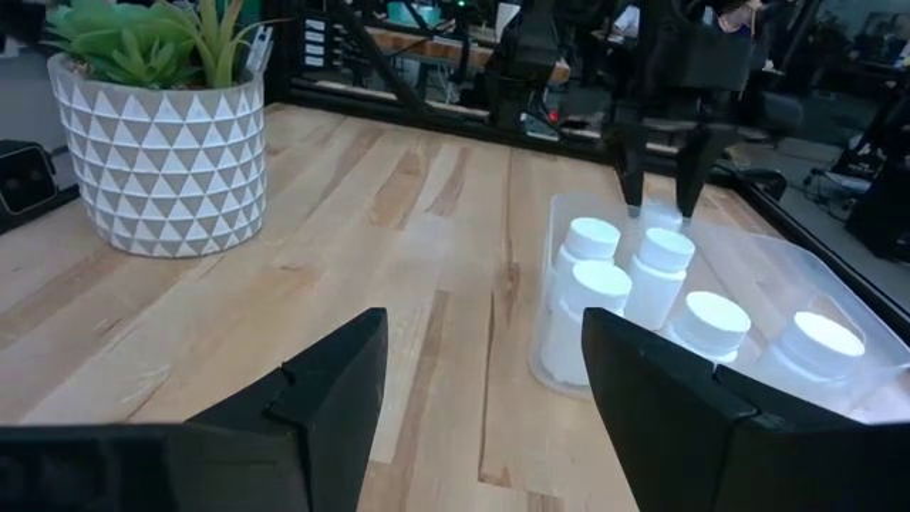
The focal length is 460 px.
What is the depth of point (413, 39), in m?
1.729
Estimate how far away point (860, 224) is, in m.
2.954
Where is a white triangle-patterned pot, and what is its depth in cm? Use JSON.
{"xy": [165, 144], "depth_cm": 29.9}
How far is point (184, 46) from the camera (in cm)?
30.8
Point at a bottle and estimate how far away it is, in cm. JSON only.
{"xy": [659, 263], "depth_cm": 32.2}
